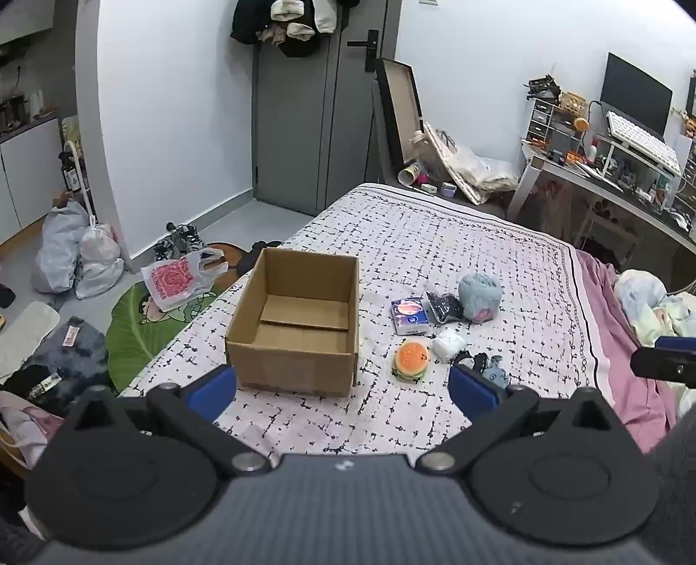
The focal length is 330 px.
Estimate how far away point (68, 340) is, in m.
0.901
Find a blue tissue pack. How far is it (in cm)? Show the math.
Position in the image: (409, 316)
Edge pixels: (393, 320), (425, 313)
Size in the image = √((425 − 393)² + (320 − 313)²) = 33 px
Real size ≈ 5.5 cm
Distance = focal length × real size ÷ size in the image = 330 × 5.5 ÷ 33 = 55.0 cm
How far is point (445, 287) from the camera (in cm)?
61.3
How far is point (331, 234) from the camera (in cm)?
73.0
